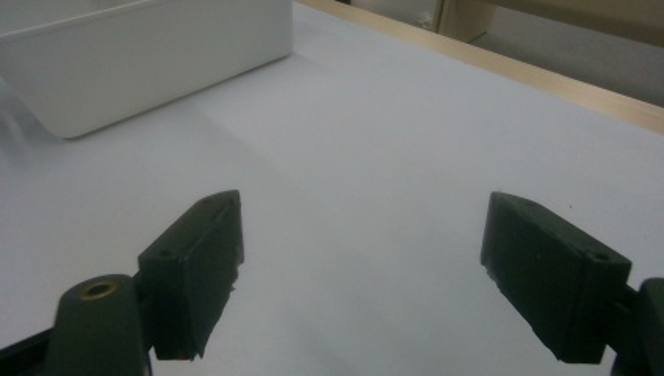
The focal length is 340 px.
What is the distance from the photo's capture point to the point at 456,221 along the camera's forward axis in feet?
0.776

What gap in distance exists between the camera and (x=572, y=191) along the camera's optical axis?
254 mm

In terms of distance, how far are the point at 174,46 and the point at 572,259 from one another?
342 millimetres

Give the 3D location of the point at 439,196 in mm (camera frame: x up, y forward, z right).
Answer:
(-6, 253, 80)

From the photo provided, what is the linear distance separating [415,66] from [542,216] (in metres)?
0.349

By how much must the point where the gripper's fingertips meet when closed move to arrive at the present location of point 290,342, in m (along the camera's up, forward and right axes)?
(-0.076, 0.069, -0.031)

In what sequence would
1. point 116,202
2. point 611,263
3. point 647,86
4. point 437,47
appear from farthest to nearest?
point 647,86 > point 437,47 > point 116,202 > point 611,263

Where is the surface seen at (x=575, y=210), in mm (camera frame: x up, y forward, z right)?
(-16, 242, 175)

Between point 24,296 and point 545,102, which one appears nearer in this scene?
point 24,296

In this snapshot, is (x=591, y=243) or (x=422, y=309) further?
(x=422, y=309)

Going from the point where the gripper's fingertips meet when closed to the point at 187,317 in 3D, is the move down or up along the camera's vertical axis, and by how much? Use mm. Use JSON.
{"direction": "down", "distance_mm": 19}

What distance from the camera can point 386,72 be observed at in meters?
0.382

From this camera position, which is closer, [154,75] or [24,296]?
[24,296]

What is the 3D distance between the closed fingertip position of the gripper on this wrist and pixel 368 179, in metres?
0.156

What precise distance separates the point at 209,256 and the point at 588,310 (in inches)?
3.08

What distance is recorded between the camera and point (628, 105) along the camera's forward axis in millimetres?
368

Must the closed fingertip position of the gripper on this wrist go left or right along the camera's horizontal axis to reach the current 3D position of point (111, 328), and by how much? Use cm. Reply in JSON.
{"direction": "left", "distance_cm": 4.4}

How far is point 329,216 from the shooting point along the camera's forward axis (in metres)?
0.240

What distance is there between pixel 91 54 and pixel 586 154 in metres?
0.415

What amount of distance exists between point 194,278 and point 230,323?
13.7 centimetres

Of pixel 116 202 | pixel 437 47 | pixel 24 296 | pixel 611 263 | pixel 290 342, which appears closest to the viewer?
pixel 611 263

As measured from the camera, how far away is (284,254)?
0.220 metres

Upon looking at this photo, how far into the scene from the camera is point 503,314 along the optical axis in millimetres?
191

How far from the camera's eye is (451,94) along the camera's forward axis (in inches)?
13.77

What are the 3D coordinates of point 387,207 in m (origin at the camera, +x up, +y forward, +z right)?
(-0.014, 0.246, 0.040)

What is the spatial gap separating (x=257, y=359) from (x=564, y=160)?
276 millimetres

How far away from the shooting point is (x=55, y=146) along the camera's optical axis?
298 mm
